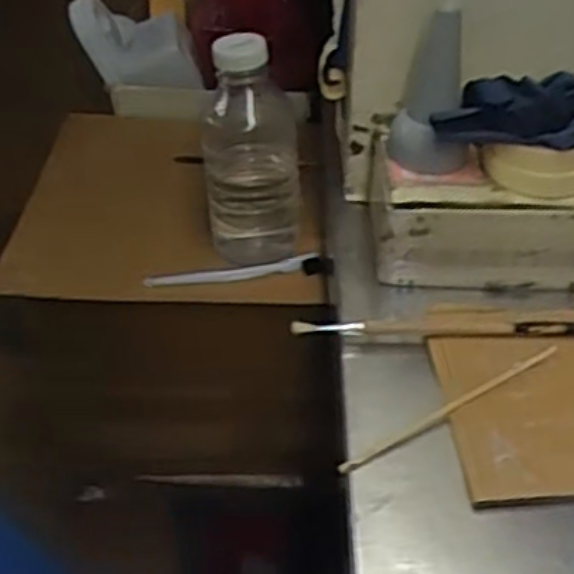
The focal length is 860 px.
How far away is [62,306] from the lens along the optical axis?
0.85 meters

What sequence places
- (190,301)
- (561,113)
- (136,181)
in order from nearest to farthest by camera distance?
1. (561,113)
2. (190,301)
3. (136,181)

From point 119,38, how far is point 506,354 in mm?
679

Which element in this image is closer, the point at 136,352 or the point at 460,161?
the point at 460,161

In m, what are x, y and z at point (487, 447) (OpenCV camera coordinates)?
(0.139, 0.112, 0.602)

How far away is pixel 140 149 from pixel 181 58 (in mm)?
132

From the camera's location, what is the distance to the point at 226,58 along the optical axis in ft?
2.53

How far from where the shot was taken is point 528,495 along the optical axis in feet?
1.90

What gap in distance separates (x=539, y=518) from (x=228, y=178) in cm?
44.0

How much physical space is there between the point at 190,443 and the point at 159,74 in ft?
1.49

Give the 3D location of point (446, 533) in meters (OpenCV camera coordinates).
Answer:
(0.102, 0.159, 0.560)

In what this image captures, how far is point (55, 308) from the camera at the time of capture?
2.801 ft

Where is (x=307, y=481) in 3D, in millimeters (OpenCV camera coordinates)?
(25, 236, 1057)

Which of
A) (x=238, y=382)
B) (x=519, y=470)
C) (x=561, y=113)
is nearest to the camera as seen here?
(x=519, y=470)

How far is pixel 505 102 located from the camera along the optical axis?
66.2 cm

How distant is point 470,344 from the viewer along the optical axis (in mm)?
683

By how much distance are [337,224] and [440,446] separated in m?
0.31

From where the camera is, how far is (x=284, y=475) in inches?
41.32

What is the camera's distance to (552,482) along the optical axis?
584mm

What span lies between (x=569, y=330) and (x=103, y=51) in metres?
0.69

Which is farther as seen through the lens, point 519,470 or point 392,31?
point 392,31

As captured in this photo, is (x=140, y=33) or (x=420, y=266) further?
(x=140, y=33)

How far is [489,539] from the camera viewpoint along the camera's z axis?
0.56m
